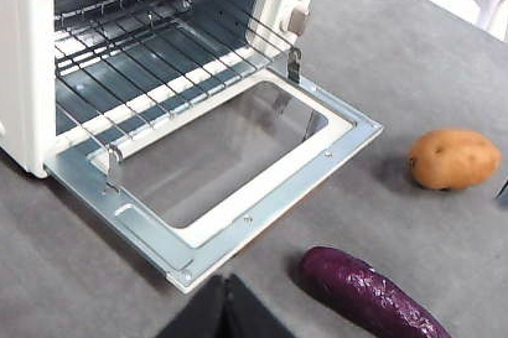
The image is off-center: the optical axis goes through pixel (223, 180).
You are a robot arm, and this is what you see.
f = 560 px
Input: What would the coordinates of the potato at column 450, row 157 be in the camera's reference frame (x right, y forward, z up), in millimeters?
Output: 222, 553, 22
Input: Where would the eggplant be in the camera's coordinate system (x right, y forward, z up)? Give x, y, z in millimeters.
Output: 86, 442, -77
